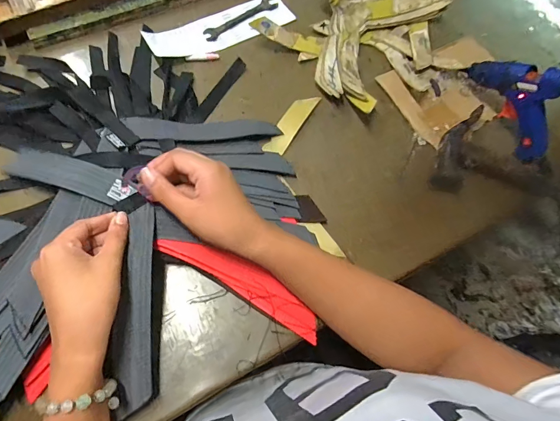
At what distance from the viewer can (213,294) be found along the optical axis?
0.37 metres

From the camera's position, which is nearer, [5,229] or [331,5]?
[5,229]

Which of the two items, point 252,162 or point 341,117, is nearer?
point 252,162

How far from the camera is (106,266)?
28.0 cm

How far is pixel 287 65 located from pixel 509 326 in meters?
0.60

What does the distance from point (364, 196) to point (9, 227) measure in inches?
15.57

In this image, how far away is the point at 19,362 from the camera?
296mm

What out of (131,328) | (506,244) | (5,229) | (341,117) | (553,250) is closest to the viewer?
(131,328)

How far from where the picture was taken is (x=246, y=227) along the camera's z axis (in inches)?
12.29

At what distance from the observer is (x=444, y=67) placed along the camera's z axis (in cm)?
50.3

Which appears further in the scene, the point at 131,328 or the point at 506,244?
the point at 506,244

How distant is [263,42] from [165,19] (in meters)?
0.15

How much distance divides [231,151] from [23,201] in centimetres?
24.1

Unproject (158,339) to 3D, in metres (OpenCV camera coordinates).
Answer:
(-0.122, 0.127, 0.351)

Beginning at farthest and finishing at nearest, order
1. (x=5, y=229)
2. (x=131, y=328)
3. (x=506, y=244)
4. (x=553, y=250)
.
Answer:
1. (x=506, y=244)
2. (x=553, y=250)
3. (x=5, y=229)
4. (x=131, y=328)

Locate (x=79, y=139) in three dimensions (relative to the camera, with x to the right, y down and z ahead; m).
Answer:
(-0.220, -0.079, 0.365)

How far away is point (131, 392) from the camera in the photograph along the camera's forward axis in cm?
30.3

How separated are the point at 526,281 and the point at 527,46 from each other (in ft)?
1.17

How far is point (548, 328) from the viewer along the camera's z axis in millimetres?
635

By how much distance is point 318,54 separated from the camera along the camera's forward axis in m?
0.49

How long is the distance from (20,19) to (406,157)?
1.693ft

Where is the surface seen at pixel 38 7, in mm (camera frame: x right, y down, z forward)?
(-309, -259, 410)

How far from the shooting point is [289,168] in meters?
0.43
